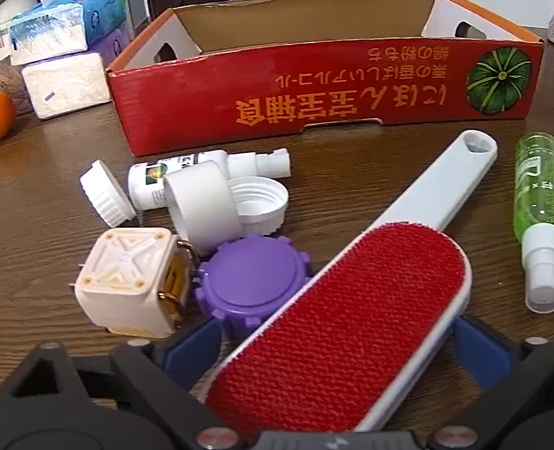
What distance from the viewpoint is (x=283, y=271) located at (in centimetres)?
17.4

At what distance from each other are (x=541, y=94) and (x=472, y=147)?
179mm

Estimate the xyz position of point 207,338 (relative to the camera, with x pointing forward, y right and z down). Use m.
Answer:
(0.134, -0.024, 0.038)

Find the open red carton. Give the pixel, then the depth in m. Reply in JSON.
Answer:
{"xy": [325, 84], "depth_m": 0.265}

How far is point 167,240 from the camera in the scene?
0.176 meters

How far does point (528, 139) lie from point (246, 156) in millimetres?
176

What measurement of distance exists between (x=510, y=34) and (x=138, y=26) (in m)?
4.334

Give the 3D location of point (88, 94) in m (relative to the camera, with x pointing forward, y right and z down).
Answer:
(0.389, -0.206, -0.136)

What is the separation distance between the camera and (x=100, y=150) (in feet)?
1.049

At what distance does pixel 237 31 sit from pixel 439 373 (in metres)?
0.430

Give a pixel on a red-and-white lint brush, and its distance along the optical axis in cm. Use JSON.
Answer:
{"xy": [340, 318], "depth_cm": 13.9}

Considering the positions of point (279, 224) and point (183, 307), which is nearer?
point (183, 307)

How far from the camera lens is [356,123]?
11.78 inches

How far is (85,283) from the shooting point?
0.162 m

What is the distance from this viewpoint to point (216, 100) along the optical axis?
0.270m

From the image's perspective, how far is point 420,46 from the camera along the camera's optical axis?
24.5cm

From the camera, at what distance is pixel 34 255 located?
0.758ft

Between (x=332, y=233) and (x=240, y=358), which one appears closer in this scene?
(x=240, y=358)

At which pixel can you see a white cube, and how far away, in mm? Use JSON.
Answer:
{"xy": [127, 281], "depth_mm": 161}

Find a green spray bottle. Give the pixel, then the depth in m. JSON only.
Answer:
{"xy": [539, 204], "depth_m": 0.172}

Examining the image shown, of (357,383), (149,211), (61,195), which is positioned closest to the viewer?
(357,383)
